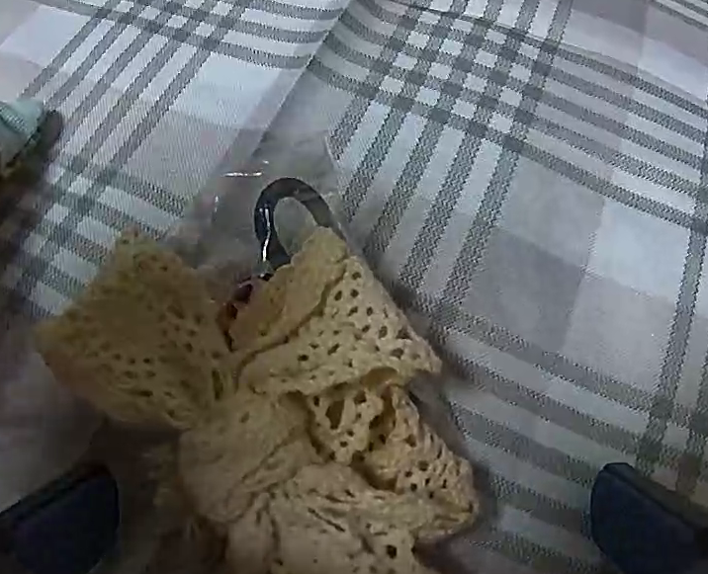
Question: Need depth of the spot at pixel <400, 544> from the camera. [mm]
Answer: 114 millimetres

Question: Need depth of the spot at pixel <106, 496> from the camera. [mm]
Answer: 114 millimetres

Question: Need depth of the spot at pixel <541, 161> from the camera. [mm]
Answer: 183 millimetres

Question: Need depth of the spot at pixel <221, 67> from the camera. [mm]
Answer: 198 millimetres

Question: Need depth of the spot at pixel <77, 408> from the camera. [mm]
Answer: 149 millimetres

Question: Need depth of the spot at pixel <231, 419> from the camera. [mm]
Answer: 122 millimetres

